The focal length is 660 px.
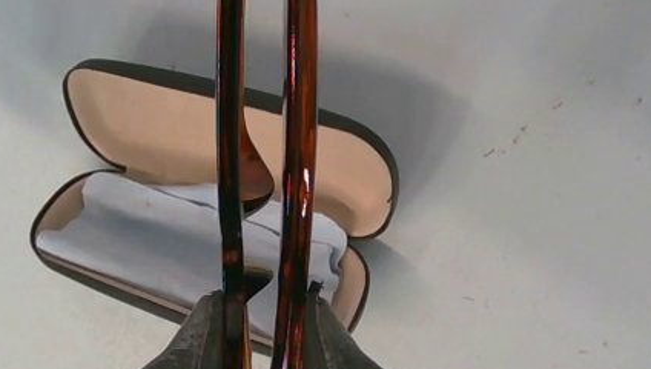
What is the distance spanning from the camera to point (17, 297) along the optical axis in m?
0.352

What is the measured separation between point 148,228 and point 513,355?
17.4 centimetres

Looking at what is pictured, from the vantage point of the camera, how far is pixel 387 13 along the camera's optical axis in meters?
0.297

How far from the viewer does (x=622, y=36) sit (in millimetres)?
271

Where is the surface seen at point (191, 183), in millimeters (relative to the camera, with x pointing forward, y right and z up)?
(322, -66, 0)

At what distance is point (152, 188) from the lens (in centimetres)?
31.9

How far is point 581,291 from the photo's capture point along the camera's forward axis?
0.891ft

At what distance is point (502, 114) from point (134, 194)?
173 millimetres

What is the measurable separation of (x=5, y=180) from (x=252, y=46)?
0.530 ft

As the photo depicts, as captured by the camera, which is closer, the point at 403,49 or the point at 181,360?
the point at 181,360

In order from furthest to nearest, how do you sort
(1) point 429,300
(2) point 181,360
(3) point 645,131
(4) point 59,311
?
(4) point 59,311 → (1) point 429,300 → (3) point 645,131 → (2) point 181,360

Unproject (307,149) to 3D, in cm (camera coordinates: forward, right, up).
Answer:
(13.3, -0.4, 0.7)

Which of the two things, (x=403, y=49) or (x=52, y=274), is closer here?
(x=403, y=49)

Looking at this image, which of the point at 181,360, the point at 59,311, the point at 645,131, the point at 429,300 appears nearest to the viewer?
the point at 181,360

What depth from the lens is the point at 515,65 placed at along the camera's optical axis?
0.924 feet

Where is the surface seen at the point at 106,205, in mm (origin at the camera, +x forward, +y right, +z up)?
(318, -108, -10)

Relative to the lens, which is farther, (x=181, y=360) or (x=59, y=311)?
(x=59, y=311)

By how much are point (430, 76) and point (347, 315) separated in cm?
10.8

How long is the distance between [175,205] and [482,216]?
14.0 cm

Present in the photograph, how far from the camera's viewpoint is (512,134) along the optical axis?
0.281m

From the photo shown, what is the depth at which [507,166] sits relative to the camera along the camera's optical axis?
281mm

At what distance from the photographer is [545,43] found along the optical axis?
10.97 inches

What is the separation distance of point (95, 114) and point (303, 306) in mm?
226
